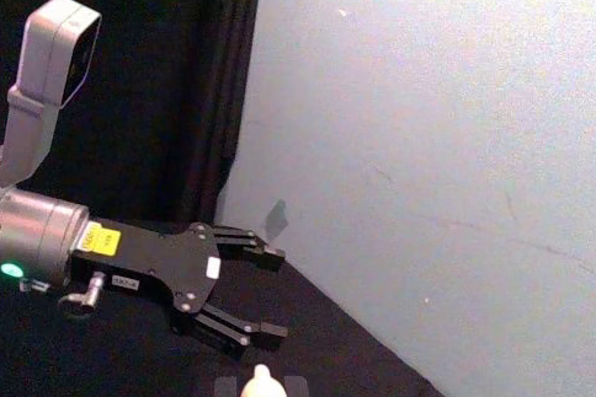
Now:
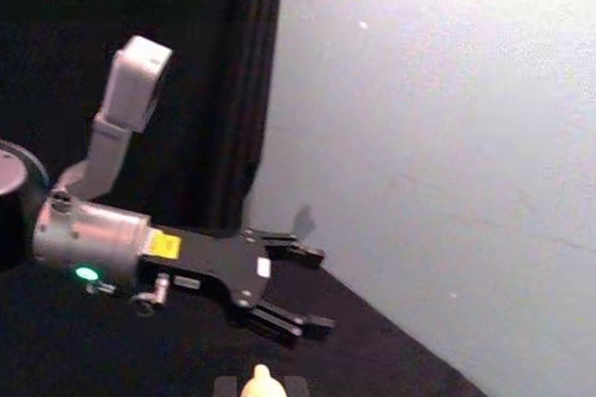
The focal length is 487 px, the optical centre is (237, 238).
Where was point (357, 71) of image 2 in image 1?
[336, 62]
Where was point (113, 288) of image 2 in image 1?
[48, 286]
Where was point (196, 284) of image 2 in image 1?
[135, 285]
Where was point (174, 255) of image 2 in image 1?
[111, 251]
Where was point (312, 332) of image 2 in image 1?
[263, 341]
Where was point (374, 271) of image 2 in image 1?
[347, 273]
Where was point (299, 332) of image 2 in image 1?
[247, 341]
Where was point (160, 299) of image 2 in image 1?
[92, 301]
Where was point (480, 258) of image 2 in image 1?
[457, 263]
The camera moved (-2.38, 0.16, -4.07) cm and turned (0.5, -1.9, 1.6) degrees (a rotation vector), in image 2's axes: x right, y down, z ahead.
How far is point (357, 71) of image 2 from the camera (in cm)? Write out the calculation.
Match in image 1: (336, 62)
Lens distortion: small
With the camera's turn undone = (336, 62) rotated by (-0.5, 1.9, -1.6) degrees = (348, 63)
Shift in x = 348 − 357 = -9 px, too small to triangulate
Depth by eye ≈ 71.5 cm
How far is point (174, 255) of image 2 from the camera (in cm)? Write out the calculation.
Match in image 1: (111, 251)
Lens distortion: small
With the camera's turn undone = (111, 251) rotated by (-0.5, 1.9, -1.6) degrees = (129, 258)
Shift in x = 129 − 174 = -45 px
Pixels from centre = 129 − 237 = -108 px
Depth = (focal length × move right − pixels from centre × move ahead) / shift = (487 × (-2.38) − (-108) × (-4.07)) / (-45) = (-1159.06 − 439.56) / (-45) = -1598.62 / (-45) = 35.5 cm
